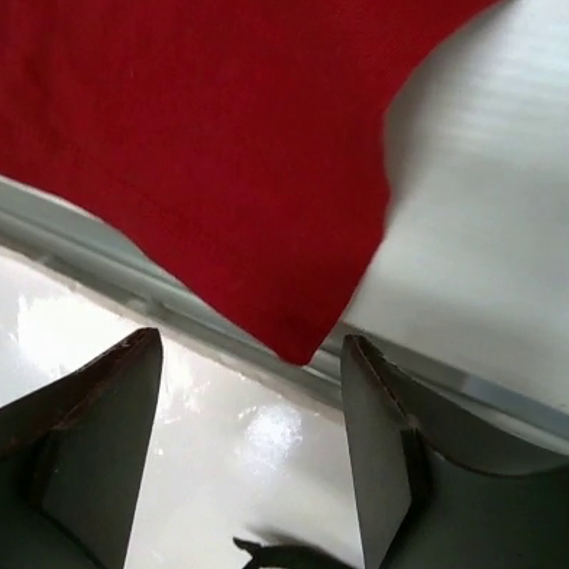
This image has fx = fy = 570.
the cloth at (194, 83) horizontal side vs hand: Left.
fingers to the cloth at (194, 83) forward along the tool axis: 6.9 centimeters.
